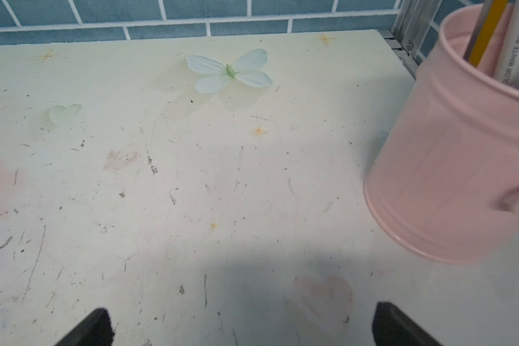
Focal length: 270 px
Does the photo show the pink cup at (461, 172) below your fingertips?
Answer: no
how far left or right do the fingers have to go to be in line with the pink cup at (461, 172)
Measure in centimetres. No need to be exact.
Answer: right by 11
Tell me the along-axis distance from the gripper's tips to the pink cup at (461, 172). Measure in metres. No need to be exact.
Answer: 0.06
